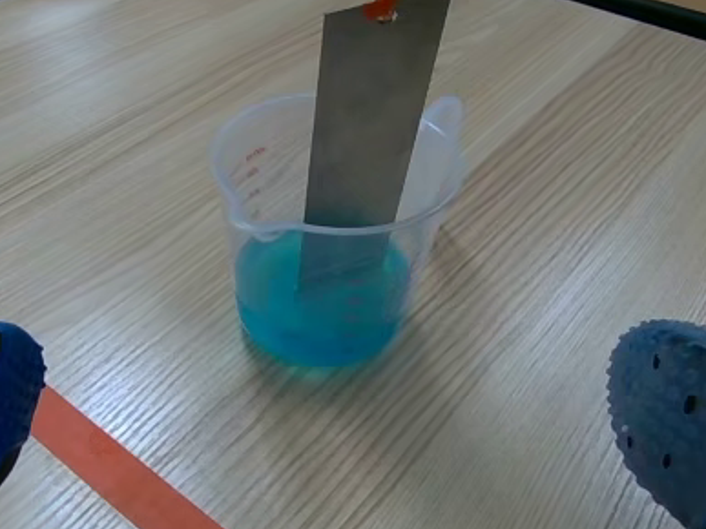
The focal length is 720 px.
Along the camera's viewing axis, the spot at pixel (296, 139) is 314 millimeters out.
From where the picture was taken, the spot at pixel (394, 261) is about 276 millimeters away.
Comparing the spot at pixel (37, 280) and the spot at pixel (619, 473), the smaller distance from the camera belongs to the spot at pixel (619, 473).
Between the spot at pixel (486, 460) and the spot at pixel (429, 241), the distance is 89 millimeters.
As the crow flies, the spot at pixel (37, 280) to the spot at pixel (394, 261) is 180 millimeters.
The range from the camera to the spot at pixel (429, 241) is 287 millimeters.
The camera is separated from the spot at pixel (238, 347) by 315 millimeters.
